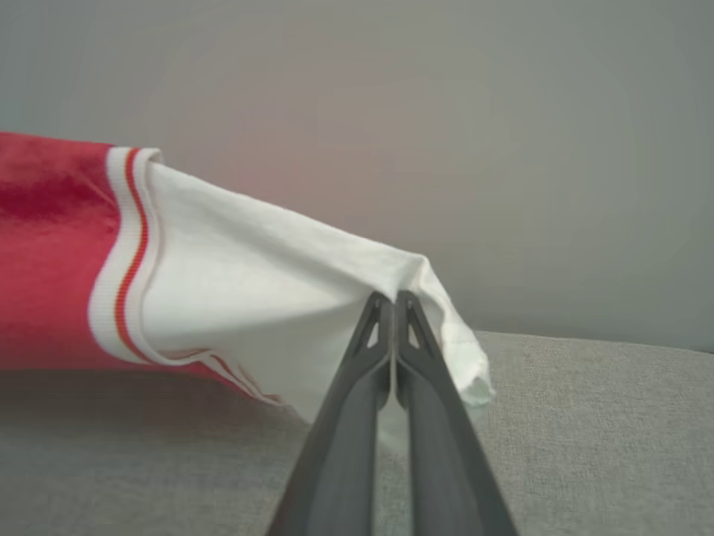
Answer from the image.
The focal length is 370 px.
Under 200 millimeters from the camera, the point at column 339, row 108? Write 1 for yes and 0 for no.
0

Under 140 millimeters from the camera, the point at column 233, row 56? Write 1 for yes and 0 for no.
0

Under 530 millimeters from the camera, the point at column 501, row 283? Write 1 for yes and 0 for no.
1

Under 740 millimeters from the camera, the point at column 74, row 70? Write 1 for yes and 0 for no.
1

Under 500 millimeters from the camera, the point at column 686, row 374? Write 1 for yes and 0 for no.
1

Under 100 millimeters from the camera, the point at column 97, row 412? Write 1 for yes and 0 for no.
0

